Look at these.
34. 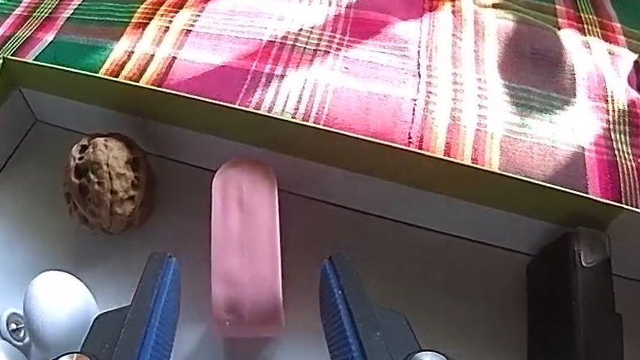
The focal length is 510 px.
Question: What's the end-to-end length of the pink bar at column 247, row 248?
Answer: About 4.7 centimeters.

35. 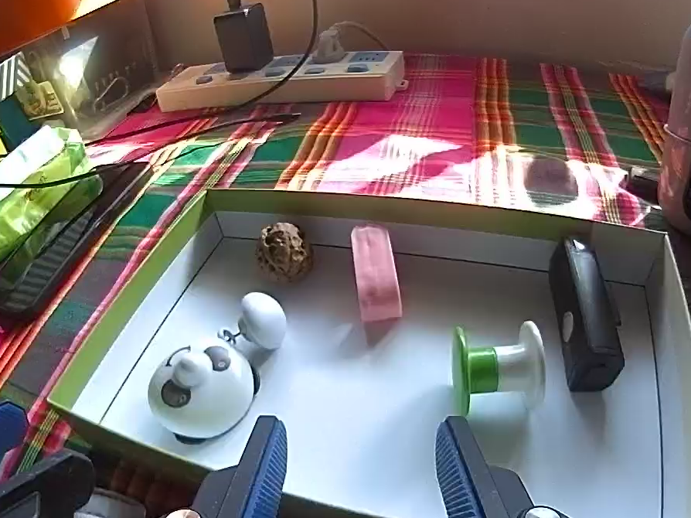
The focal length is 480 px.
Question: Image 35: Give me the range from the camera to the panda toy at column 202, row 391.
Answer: About 17.7 centimeters.

